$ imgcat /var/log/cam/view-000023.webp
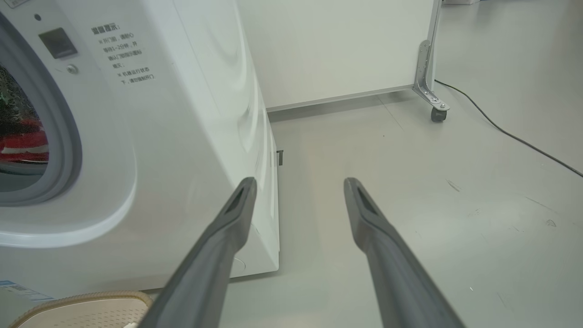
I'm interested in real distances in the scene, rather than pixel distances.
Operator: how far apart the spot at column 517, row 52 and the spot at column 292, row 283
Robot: 159.9 centimeters.
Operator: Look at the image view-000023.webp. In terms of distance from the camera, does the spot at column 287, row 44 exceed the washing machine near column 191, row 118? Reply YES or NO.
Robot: YES.
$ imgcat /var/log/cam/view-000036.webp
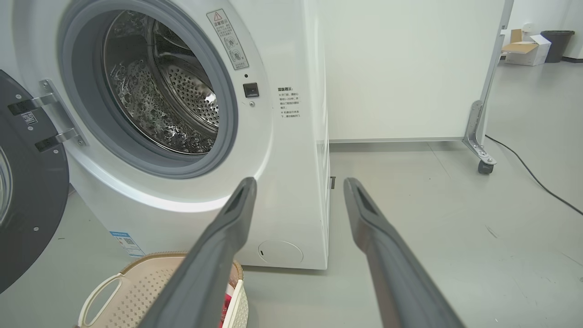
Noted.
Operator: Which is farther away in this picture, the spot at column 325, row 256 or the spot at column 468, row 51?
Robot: The spot at column 468, row 51.
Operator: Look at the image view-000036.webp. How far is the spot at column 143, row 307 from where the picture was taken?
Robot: 50.4 centimeters.
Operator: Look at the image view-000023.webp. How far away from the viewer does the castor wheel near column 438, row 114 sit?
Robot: 74.6 centimeters.
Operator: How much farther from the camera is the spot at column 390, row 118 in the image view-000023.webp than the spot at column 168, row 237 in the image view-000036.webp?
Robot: 28.1 centimeters.
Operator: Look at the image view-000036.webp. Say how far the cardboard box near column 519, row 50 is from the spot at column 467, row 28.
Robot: 243.3 centimeters.
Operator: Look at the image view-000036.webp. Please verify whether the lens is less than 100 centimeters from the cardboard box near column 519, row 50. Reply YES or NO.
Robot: NO.
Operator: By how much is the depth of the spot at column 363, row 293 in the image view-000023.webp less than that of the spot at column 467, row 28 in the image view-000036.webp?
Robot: 27.2 centimeters.
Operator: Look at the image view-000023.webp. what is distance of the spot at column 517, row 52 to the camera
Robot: 108.3 centimeters.
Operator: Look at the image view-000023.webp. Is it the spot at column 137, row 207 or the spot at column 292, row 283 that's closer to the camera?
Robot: The spot at column 137, row 207.
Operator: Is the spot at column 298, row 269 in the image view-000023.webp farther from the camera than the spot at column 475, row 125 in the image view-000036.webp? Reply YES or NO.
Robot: NO.
